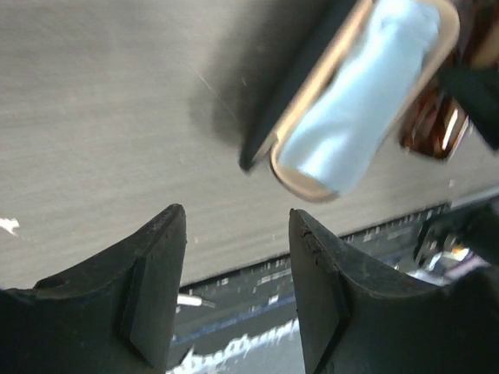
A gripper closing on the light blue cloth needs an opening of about 5 cm.
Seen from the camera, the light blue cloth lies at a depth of 26 cm.
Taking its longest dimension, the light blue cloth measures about 13 cm.
